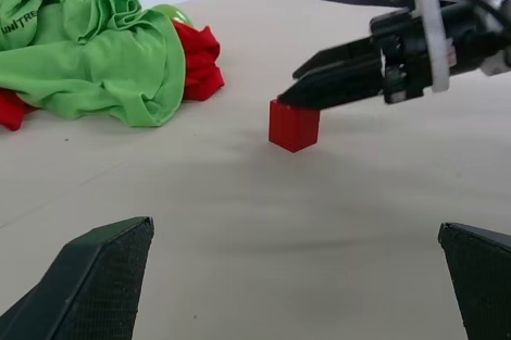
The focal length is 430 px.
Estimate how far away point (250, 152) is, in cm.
36.5
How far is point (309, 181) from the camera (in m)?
0.32
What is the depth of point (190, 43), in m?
0.47
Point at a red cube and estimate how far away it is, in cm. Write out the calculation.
Location: (295, 125)
Endpoints: (269, 125), (317, 128)
Size in pixels = sqrt((317 - 269)^2 + (128 - 125)^2) = 48 px
True size: about 4.2 cm
Distance from the camera = focal length * true size / size in pixels = 430 * 4.2 / 48 = 37.6 cm
